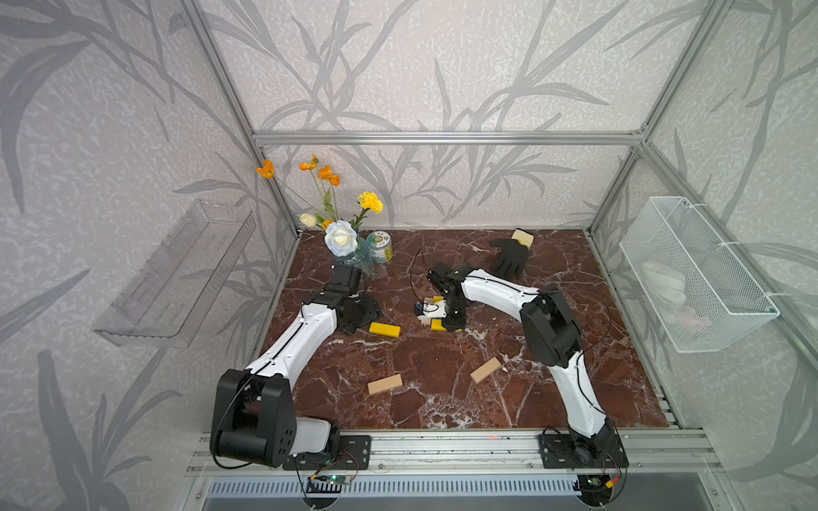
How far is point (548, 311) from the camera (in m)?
0.621
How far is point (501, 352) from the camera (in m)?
0.917
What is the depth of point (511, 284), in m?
0.648
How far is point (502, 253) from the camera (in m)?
1.154
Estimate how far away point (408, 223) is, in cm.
126.2
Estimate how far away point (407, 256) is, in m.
1.152
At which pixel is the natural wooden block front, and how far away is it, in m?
(394, 381), 0.858 m
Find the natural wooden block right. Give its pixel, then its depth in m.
(480, 373), 0.875 m
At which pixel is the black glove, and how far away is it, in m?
(511, 255), 1.157 m
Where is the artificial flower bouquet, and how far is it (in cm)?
(341, 239), 75.6 cm
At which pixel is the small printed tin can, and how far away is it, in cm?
(379, 243), 107.6 cm
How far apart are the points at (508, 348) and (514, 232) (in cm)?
46.9
